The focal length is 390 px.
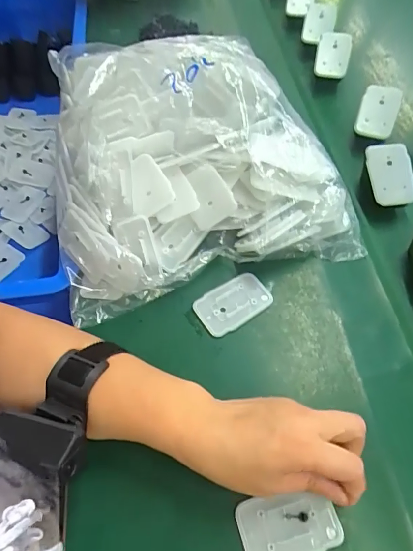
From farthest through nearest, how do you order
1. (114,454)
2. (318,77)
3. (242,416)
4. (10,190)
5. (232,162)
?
(10,190)
(318,77)
(232,162)
(114,454)
(242,416)

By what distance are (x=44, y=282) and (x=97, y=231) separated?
0.072m

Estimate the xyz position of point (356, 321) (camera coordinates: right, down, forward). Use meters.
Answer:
(0.135, 0.042, 0.348)

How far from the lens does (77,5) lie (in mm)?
612

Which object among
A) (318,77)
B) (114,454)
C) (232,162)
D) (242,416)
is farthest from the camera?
(318,77)

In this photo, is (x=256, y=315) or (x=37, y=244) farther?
(x=37, y=244)

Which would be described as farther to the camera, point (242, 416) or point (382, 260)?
point (382, 260)

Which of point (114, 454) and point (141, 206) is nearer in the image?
point (114, 454)

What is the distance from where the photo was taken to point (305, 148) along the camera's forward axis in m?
0.384

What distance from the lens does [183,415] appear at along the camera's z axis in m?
0.262

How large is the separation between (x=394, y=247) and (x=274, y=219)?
132 millimetres

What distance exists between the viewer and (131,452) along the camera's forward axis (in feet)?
0.943

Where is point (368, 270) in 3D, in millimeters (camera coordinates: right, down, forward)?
(154, -5, 371)

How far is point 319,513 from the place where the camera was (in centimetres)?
26.8

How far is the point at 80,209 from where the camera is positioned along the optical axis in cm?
36.6

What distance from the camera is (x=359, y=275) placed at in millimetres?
369

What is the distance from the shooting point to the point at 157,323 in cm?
35.9

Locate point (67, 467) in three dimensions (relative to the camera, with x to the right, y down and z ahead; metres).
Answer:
(-0.088, 0.122, 0.236)

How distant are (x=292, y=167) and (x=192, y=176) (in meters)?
0.095

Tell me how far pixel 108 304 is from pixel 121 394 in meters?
0.118

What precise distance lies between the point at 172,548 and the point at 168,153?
1.126 feet

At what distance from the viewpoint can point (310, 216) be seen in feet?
1.224

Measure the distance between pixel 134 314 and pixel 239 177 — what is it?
0.547 feet
